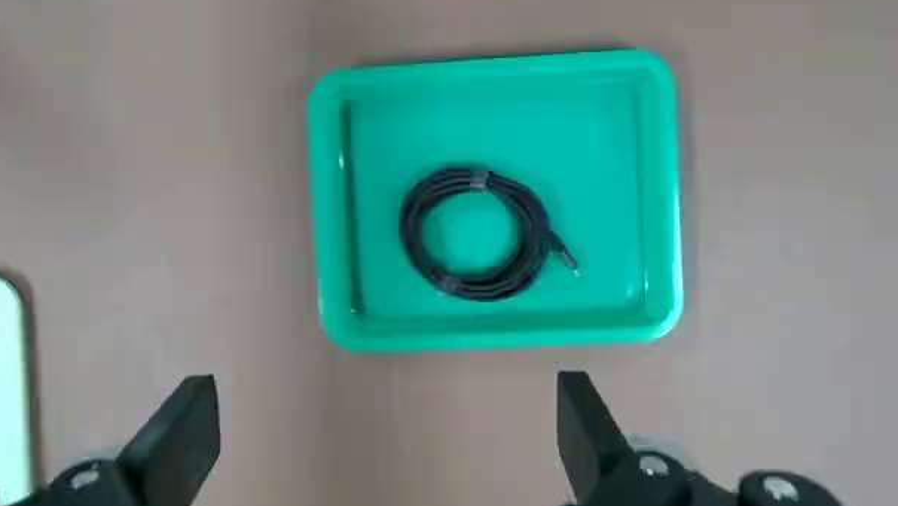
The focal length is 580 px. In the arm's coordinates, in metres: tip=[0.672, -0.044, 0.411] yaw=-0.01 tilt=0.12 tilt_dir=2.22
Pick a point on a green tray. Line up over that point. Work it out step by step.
Green tray: pixel (579, 127)
Going straight down, the gripper lands at: (448, 221)
Error right in the picture: about 0.125 m
Error up in the picture: about 0.089 m
Picture right, in the arm's axes = (cos(yaw), sin(yaw)) = (cos(-0.01), sin(-0.01)) = (1.000, -0.010)
Picture up, in the arm's axes = (-sin(yaw), cos(yaw)) = (0.010, 1.000)
Move = error right * picture right + error up * picture up = 0.125 * (1.000, -0.010) + 0.089 * (0.010, 1.000) = (0.126, 0.088) m
New position = tip + move = (0.672, -0.044) + (0.126, 0.088) = (0.798, 0.044) m
Length of the move = sqrt(0.126^2 + 0.088^2) = 0.154 m
Lined up already (within 0.02 m)? 0.154 >= 0.02, so no
